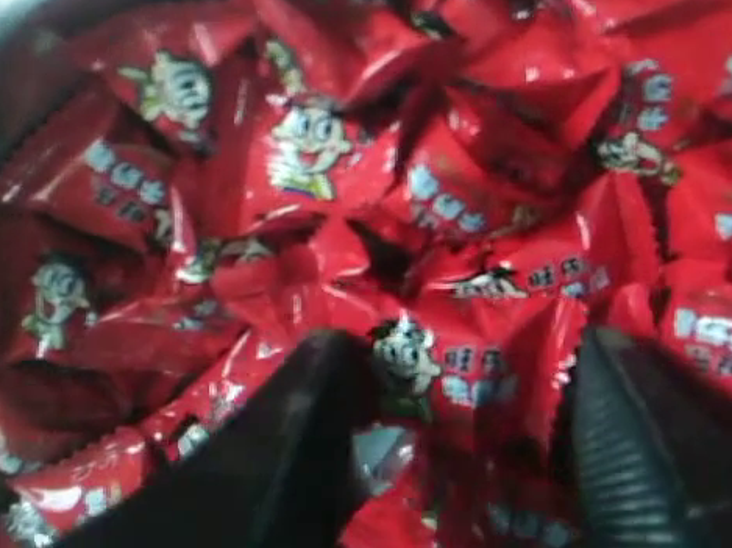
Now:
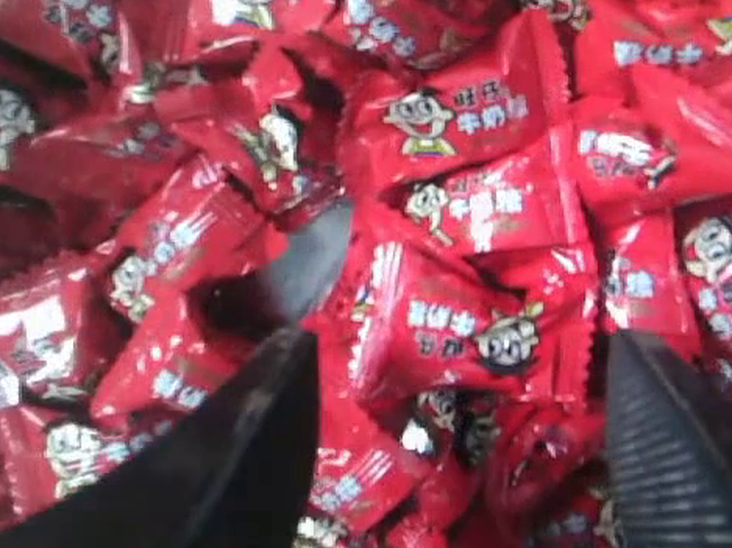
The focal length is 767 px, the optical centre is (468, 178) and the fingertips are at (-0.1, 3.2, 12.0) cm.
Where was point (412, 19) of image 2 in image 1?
[482, 196]
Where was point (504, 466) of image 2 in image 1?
out of view
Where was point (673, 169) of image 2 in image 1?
out of view
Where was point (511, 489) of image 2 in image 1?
out of view
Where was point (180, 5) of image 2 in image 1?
[233, 179]
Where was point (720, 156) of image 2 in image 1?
out of view
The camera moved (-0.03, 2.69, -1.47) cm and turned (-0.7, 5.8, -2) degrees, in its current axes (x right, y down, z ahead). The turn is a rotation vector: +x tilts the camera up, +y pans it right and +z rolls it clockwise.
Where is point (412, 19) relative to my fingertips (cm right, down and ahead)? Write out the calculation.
Match in image 1: (482, 196)
Lens distortion: small
Corrected for the turn = (482, 196) rotated by (0.7, -5.8, 2) degrees = (404, 186)
Parallax in y = 186 - 19 = 167 px
Pixels from centre = 186 - 178 = 8 px
Depth = (focal length * move down - pixels from centre * move ahead) / parallax = (767 * 2.69 - 8 * (-1.47)) / 167 = (2063.23 - (-11.76)) / 167 = 2074.99 / 167 = 12.4 cm
Right of the camera = (x - centre x) * depth / focal length = (412 - 468) * 12.4 / 767 = -0.9 cm
Down from the camera = (y - centre y) * depth / focal length = (19 - 178) * 12.4 / 767 = -2.6 cm
From the fingertips = (right, down, depth) - fingertips = (-0.9, -2.6, 12.4) - (-0.1, 3.2, 12.0) = (-0.8, -5.8, 0.4) cm
Would the fingertips close on that exact spot? no
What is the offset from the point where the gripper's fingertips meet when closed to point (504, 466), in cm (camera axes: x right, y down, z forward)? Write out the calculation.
Match in image 1: out of view, so can't triangulate
Depth by eye: about 13.2 cm
Right of the camera = (x - centre x) * depth / focal length = (504 - 468) * 13.2 / 767 = 0.6 cm
Down from the camera = (y - centre y) * depth / focal length = (466 - 178) * 13.2 / 767 = 5.0 cm
From the fingertips = (right, down, depth) - fingertips = (0.6, 5.0, 13.2) - (-0.1, 3.2, 12.0) = (0.7, 1.8, 1.2) cm
Would the fingertips close on that exact spot? no
